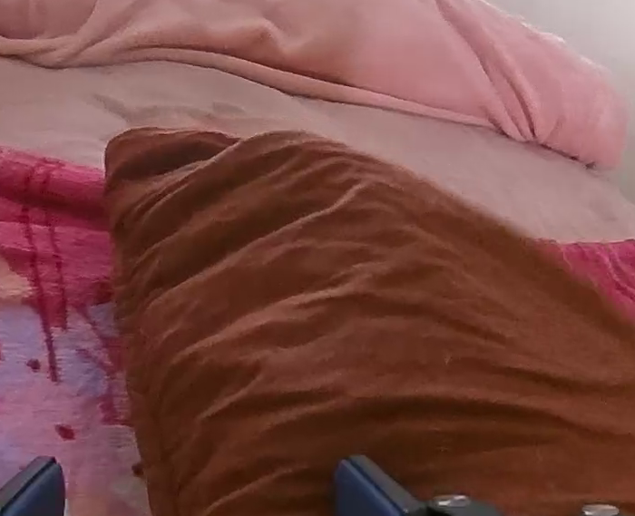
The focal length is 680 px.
From the camera, how far is the surface at 424,359? Use a full sentence. Seen from the camera, the surface at 424,359 lies at a depth of 0.181 m.
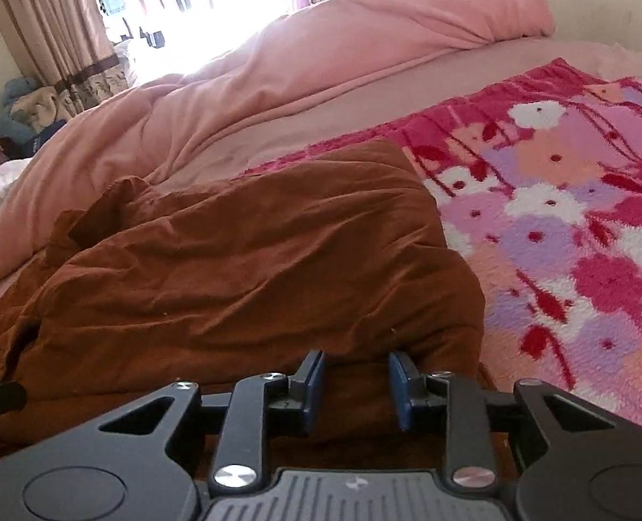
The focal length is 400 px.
From the camera, how far is the surface at 639,417? Use a full sentence. Seen from the camera, the surface at 639,417 lies at a depth of 0.111 m.
